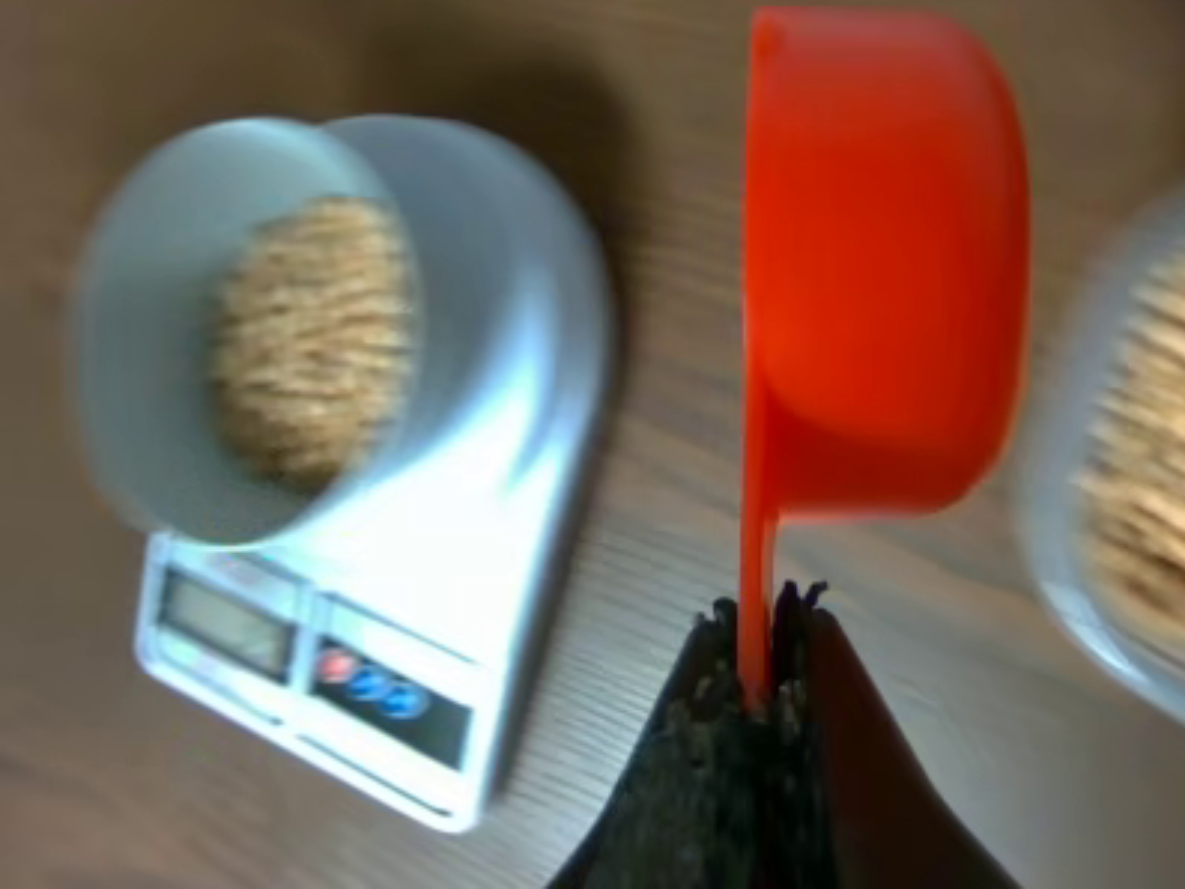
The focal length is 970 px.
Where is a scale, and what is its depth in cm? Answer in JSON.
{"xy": [344, 633], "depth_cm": 32.3}
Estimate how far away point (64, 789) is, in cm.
38.5
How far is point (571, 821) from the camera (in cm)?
31.4
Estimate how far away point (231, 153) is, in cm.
27.9
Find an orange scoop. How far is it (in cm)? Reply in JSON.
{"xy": [888, 198], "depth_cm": 9.0}
